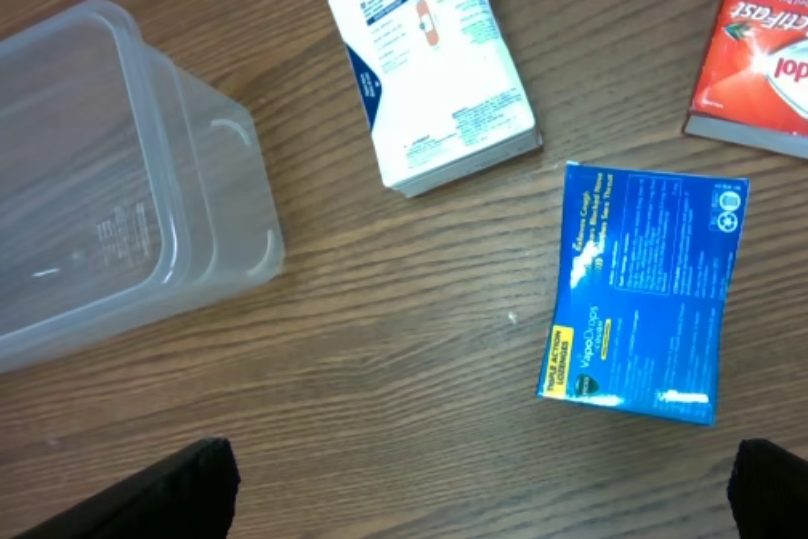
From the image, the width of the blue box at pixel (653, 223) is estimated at 7.2 cm.
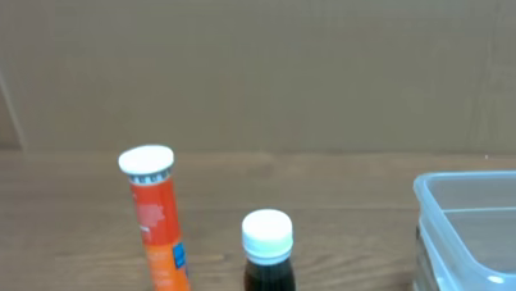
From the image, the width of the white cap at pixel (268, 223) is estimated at 2.9 cm.
